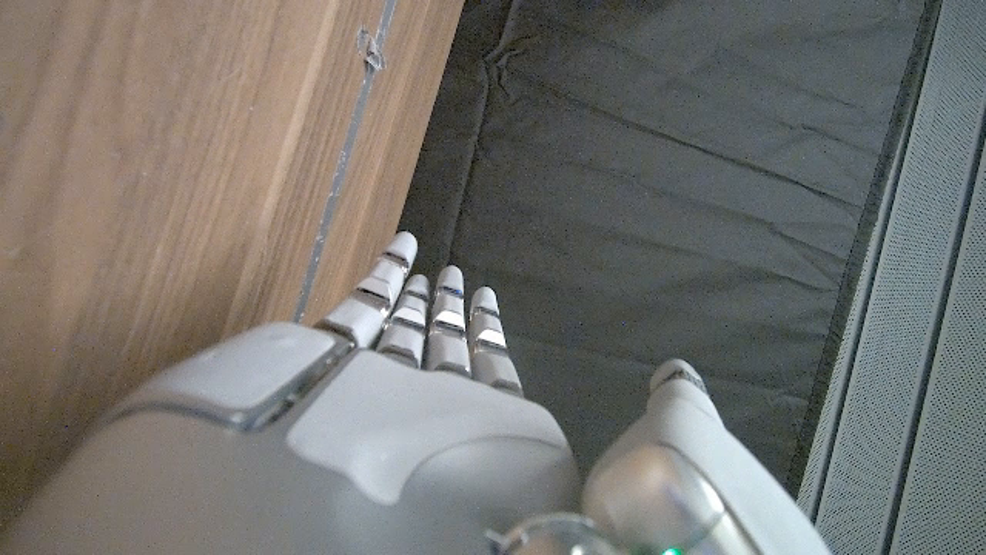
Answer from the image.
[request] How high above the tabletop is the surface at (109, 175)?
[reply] 0.0 inches.
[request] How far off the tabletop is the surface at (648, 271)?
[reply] 17.2 inches.
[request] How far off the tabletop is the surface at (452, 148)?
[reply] 1.9 inches.
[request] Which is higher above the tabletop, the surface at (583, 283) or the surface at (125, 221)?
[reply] The surface at (583, 283).
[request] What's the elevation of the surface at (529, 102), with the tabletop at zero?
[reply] 5.8 inches.
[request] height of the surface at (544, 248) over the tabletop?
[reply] 9.6 inches.
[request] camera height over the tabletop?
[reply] 4.8 inches.
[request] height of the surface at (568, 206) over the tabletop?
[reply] 10.3 inches.
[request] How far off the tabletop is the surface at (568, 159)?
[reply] 9.4 inches.
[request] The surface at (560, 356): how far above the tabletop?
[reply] 12.8 inches.
